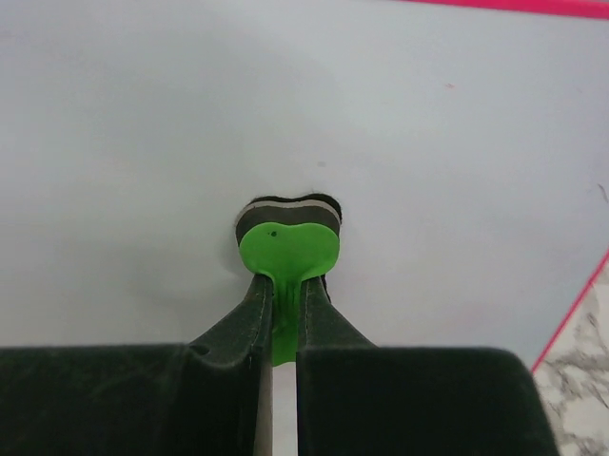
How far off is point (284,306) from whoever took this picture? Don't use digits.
Four inches.

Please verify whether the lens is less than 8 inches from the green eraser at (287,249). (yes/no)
Yes.

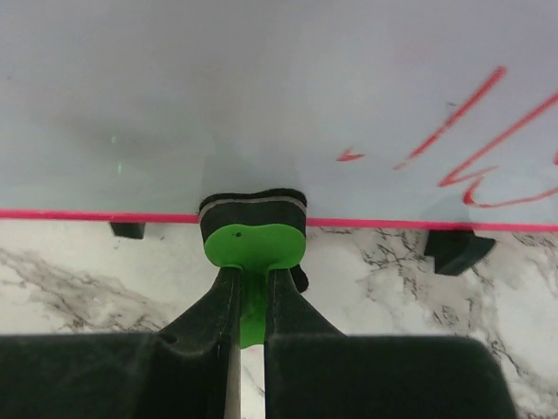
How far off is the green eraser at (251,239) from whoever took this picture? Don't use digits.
Five inches.

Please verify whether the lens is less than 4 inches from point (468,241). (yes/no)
No.

